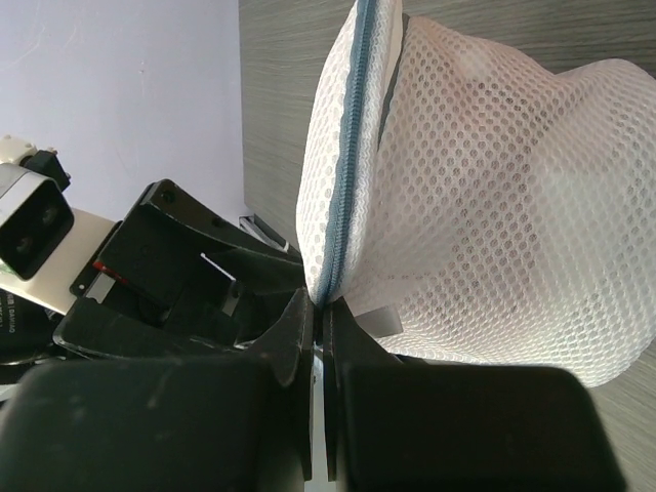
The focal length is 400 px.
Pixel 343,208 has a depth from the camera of 11.0 cm.
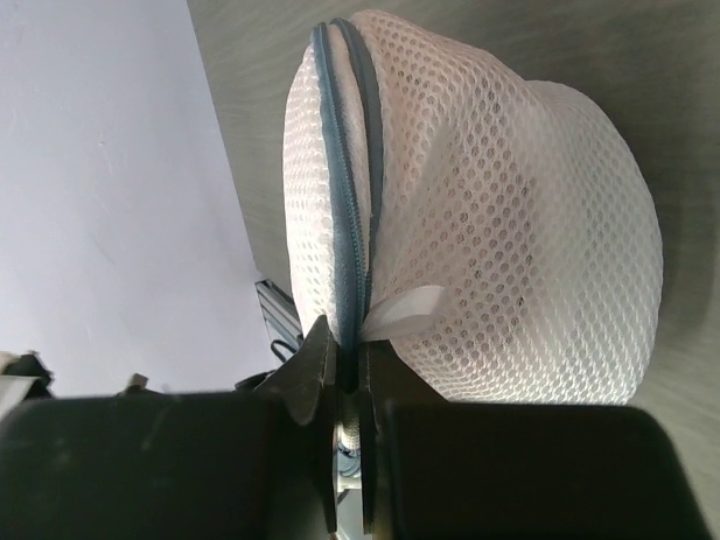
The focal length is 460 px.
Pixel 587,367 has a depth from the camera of 14.8 cm.
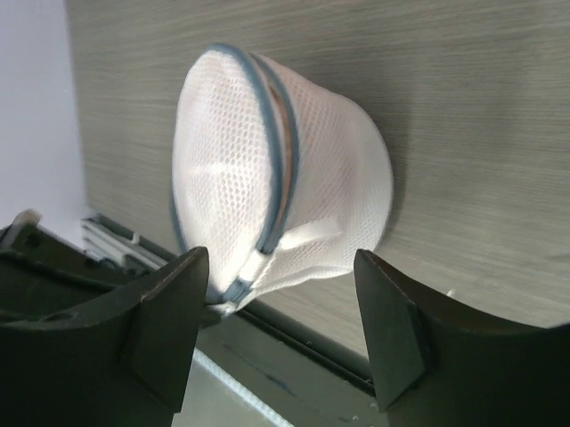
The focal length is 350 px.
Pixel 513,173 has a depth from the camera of 23.3 cm.
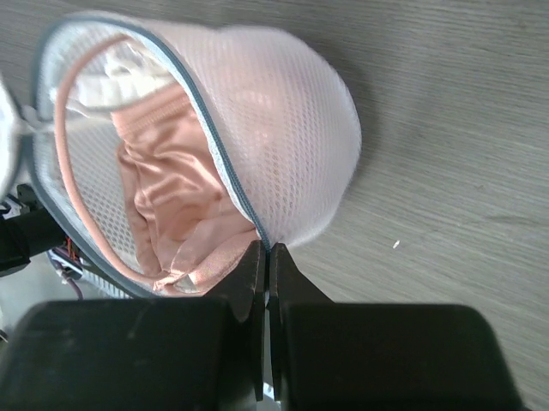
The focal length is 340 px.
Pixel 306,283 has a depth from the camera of 9.2 cm.
